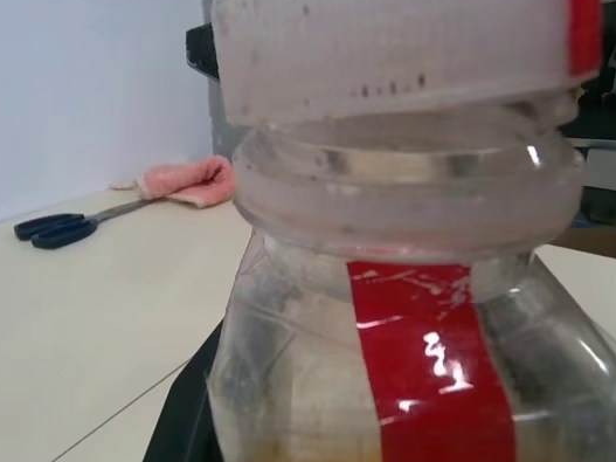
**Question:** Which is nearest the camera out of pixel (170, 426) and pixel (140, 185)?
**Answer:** Pixel (170, 426)

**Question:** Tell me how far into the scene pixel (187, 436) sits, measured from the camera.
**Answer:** About 6.1 centimeters

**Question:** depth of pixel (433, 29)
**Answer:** About 7.8 centimeters

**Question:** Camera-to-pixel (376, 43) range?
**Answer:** About 8.1 centimeters

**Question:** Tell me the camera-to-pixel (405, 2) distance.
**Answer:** About 7.8 centimeters

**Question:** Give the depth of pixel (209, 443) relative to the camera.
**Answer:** About 6.2 centimeters

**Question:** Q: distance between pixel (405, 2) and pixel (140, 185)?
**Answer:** About 63.1 centimeters

